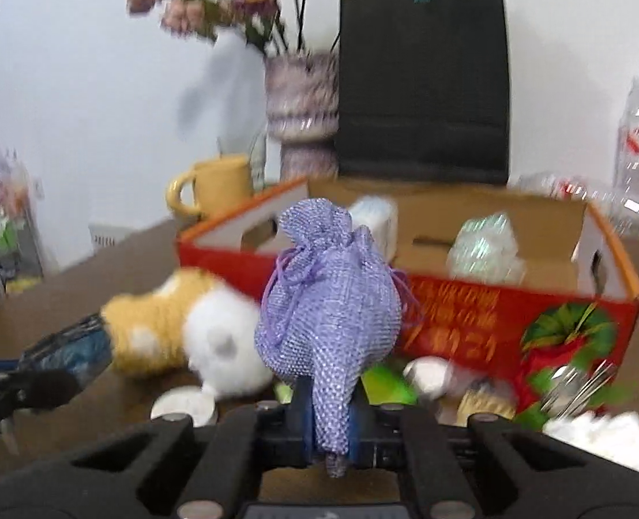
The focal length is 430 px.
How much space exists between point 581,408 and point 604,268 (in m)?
0.160

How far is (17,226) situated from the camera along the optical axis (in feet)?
4.894

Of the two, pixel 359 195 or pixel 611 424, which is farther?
pixel 359 195

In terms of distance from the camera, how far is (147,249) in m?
0.531

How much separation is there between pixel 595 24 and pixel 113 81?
3.676 ft

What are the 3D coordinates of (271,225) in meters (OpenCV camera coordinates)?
(-0.050, -0.035, 0.447)

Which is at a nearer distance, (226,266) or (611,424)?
(611,424)

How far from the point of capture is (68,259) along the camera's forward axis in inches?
57.94

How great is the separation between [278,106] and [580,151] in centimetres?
49.0

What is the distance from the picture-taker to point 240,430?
8.4 centimetres

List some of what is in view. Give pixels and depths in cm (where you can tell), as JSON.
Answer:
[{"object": "white round disc", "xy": [184, 406]}, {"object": "purple drawstring pouch", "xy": [331, 308]}, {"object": "red cardboard box", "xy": [611, 273], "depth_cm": 26.4}]

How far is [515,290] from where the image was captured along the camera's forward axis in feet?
0.729

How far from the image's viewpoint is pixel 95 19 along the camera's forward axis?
96.5cm

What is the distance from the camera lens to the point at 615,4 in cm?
44.9

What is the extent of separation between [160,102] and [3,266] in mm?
1288

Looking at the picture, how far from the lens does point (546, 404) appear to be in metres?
0.186

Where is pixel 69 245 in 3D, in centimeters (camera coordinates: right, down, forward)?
(-94.6, -6.6, 143.0)

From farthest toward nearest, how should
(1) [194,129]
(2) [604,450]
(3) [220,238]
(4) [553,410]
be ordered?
(1) [194,129], (3) [220,238], (4) [553,410], (2) [604,450]
